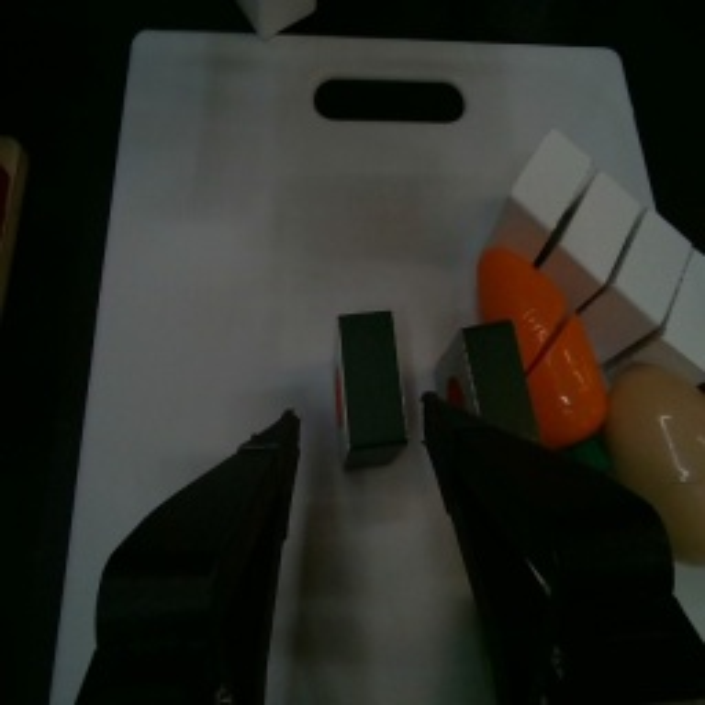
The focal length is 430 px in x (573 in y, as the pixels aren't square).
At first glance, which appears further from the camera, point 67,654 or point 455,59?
point 455,59

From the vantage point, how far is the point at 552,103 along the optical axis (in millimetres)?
202

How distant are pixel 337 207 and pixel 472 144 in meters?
0.066

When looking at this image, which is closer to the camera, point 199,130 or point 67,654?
point 67,654

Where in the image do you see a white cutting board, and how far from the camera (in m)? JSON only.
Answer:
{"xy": [249, 221], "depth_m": 0.176}

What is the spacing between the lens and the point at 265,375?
161 mm

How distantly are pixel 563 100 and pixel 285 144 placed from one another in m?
0.132

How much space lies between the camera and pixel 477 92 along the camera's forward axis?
200 mm

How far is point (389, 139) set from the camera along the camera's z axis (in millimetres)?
191

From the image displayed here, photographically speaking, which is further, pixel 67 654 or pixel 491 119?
pixel 491 119

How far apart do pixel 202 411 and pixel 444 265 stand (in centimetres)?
10.4

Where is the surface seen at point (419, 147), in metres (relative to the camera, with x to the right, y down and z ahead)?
(0.029, -0.069, 0.191)

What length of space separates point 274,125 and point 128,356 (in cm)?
9.5

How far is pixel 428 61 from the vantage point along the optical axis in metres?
0.204

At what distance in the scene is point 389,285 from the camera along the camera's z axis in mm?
174

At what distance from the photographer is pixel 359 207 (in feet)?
0.594

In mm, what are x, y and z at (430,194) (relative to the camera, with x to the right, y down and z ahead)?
(33, -52, 185)

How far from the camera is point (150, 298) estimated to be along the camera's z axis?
0.543ft
